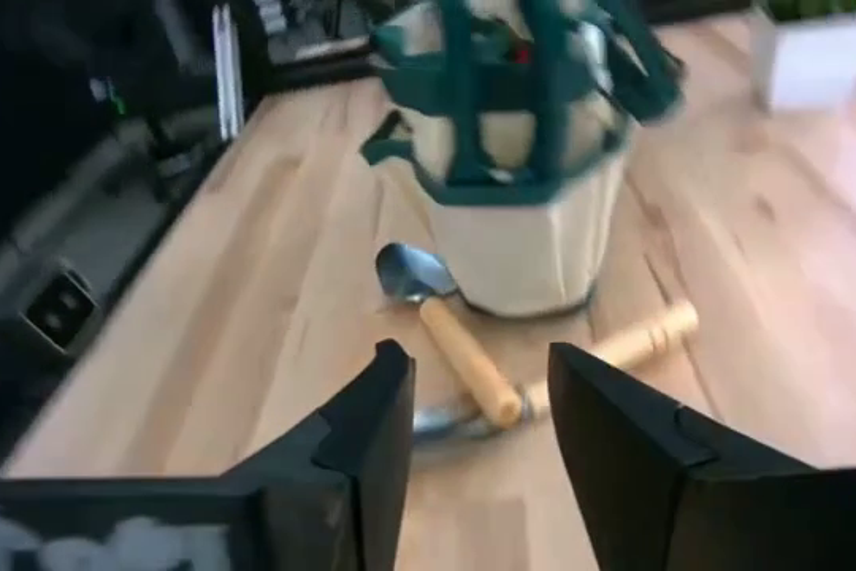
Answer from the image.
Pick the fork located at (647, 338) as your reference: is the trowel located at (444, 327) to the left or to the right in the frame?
left
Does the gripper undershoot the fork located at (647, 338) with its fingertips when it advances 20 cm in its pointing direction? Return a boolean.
false
